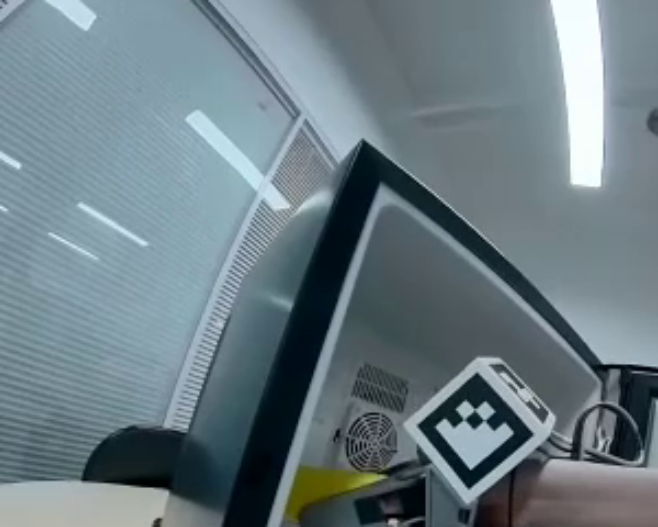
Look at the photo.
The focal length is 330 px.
From the viewpoint of this photo, the spot at pixel (150, 152) is 1.1m away.
Depth-wise, of the spot at pixel (448, 264) and the spot at pixel (509, 119), the nearer is the spot at pixel (448, 264).
The z-distance from the camera to the spot at pixel (463, 97) is 2.3m.
Between the spot at pixel (115, 387) and the fridge at (301, 328), the one closer to the camera is the fridge at (301, 328).
The spot at pixel (281, 209) lies at roughly 1.6m from the camera.
The spot at pixel (634, 315) sits 2.0m from the camera.
